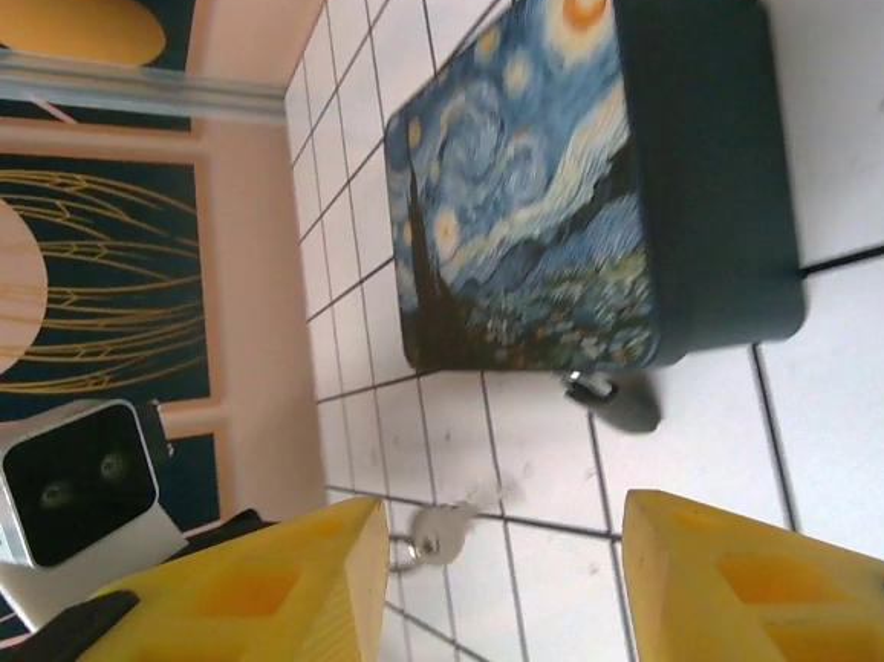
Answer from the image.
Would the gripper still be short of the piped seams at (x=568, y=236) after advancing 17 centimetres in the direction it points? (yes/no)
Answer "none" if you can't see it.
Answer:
none
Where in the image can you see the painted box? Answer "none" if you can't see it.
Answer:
(x=536, y=173)
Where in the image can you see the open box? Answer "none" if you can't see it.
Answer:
none
